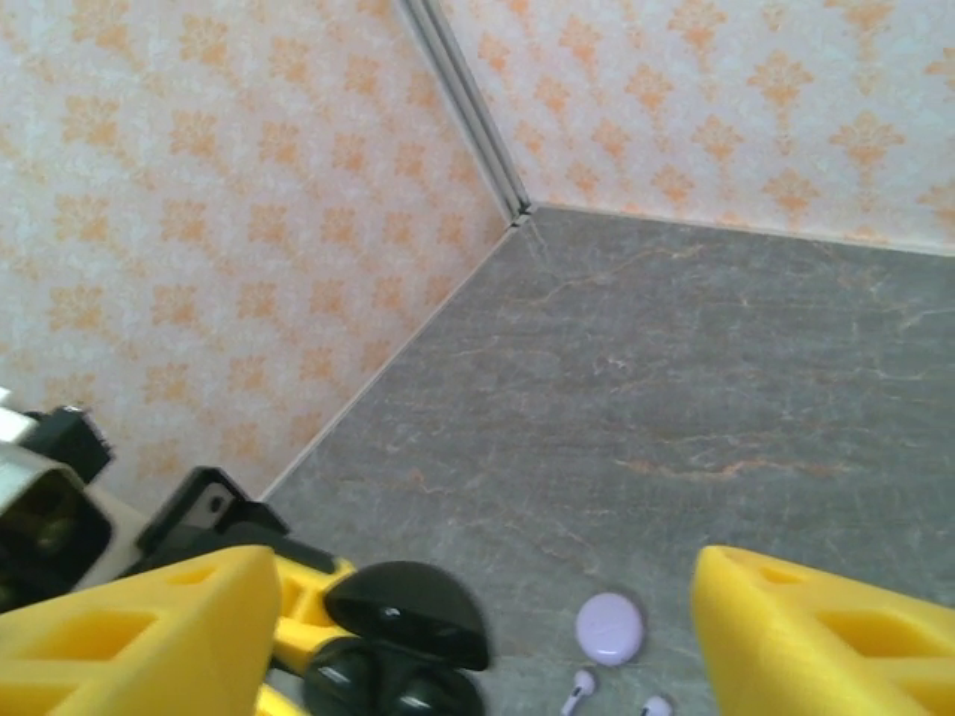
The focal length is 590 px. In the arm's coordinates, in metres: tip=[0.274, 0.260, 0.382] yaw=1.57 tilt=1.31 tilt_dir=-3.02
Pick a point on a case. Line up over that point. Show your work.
Case: pixel (390, 676)
Going straight down, the gripper lands: below the picture
Gap right in the picture ~ -0.048 m
Gap up in the picture ~ 0.005 m
Picture right, in the arm's axes = (cos(yaw), sin(yaw)) = (cos(1.57), sin(1.57)) = (0.001, 1.000)
Picture up, in the arm's axes = (-sin(yaw), cos(yaw)) = (-1.000, 0.001)
Move = gap right * picture right + gap up * picture up = -0.048 * (0.001, 1.000) + 0.005 * (-1.000, 0.001) = (-0.005, -0.048) m
Goal = tip + move = (0.274, 0.260) + (-0.005, -0.048) = (0.269, 0.212) m
Distance to move = sqrt((-0.005)**2 + (-0.048)**2) = 0.048 m
Lined up already (within 0.02 m)? 0.048 >= 0.02, so no
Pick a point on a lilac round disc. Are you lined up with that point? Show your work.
Lilac round disc: pixel (611, 627)
Going straight down, the gripper lands: below the picture
Gap right in the picture ~ -0.064 m
Gap up in the picture ~ 0.129 m
Picture right, in the arm's axes = (cos(yaw), sin(yaw)) = (cos(1.57), sin(1.57)) = (0.001, 1.000)
Picture up, in the arm's axes = (-sin(yaw), cos(yaw)) = (-1.000, 0.001)
Move = gap right * picture right + gap up * picture up = -0.064 * (0.001, 1.000) + 0.129 * (-1.000, 0.001) = (-0.129, -0.064) m
Goal = tip + move = (0.274, 0.260) + (-0.129, -0.064) = (0.145, 0.196) m
Distance to move = sqrt((-0.129)**2 + (-0.064)**2) = 0.144 m
Lined up (within 0.02 m)? 0.144 >= 0.02, so no
